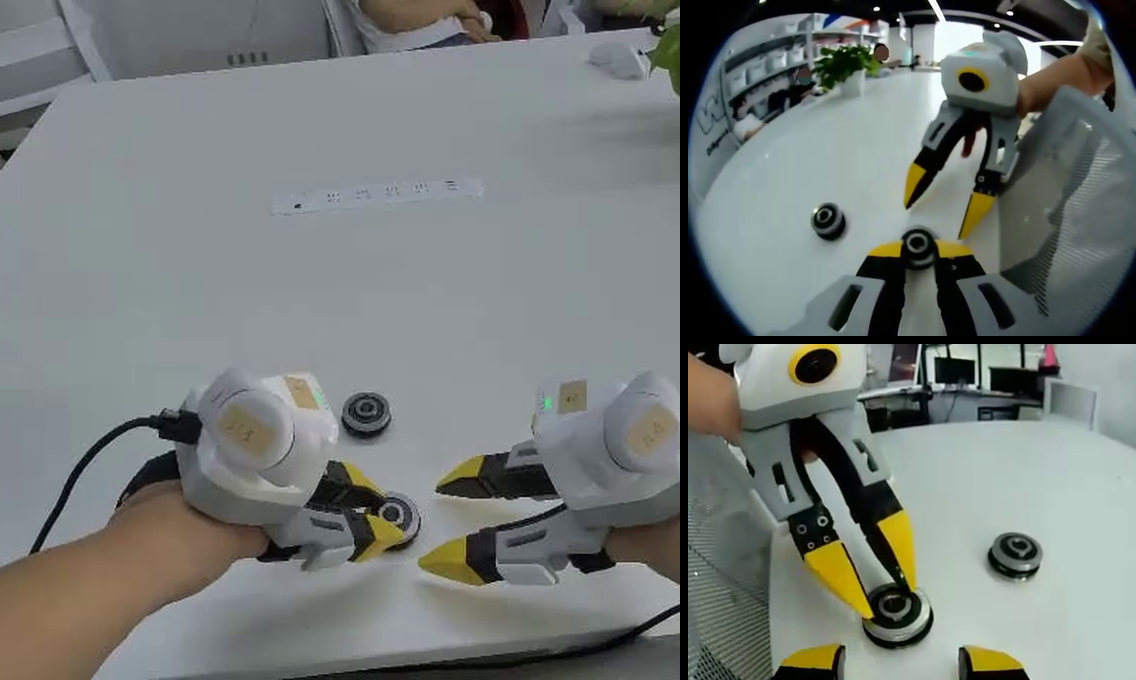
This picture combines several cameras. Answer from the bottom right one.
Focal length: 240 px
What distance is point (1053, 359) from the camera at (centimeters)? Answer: Looks like 169.2 cm.
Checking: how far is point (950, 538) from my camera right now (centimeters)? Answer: Looks like 21.7 cm.
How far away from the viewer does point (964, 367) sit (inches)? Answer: 89.8 in, roughly.
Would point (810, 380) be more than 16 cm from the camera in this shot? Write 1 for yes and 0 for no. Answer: 0
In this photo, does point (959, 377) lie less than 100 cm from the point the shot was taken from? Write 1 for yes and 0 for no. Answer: 0
